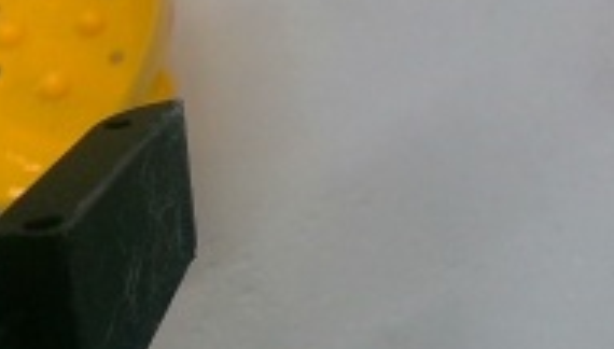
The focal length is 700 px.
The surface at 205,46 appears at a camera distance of 0.225 meters.
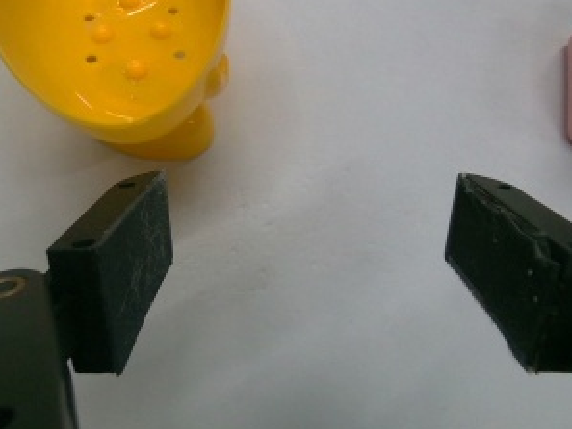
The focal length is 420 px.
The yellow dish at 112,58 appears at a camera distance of 0.152 meters.
